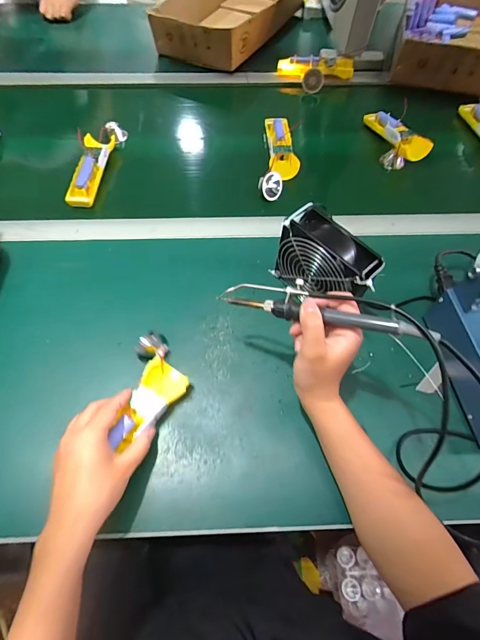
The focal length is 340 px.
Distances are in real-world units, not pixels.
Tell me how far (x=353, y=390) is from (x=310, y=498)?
13.7cm

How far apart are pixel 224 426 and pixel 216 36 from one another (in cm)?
76.0

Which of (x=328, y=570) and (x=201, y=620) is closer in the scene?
(x=201, y=620)

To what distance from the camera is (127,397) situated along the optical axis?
0.393 metres

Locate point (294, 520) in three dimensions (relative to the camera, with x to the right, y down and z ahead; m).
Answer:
(0.058, 0.212, 0.362)

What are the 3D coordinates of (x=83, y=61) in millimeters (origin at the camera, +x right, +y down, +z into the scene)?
(-434, -714, 945)

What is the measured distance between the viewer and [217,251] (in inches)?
20.73

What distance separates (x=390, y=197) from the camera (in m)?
0.859

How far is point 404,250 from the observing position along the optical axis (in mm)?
497

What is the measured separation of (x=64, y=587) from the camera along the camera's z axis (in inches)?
11.38

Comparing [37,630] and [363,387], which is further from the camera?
[363,387]

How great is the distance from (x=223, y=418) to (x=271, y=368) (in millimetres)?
87

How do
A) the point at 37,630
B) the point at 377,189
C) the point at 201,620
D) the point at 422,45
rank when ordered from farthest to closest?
the point at 377,189 → the point at 422,45 → the point at 201,620 → the point at 37,630

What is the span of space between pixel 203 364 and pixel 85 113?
1.147 meters

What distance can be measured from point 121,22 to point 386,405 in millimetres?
1150

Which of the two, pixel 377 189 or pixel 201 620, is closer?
pixel 201 620

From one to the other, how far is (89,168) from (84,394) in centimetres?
37.9

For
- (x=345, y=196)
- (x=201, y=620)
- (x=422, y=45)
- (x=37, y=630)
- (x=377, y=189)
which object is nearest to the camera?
(x=37, y=630)

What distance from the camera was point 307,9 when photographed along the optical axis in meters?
0.875

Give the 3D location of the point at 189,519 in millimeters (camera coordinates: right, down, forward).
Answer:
(-54, 214, 366)

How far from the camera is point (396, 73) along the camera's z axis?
71.3 centimetres

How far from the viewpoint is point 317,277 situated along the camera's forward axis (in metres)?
0.427

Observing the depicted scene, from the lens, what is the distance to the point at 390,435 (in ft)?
1.321
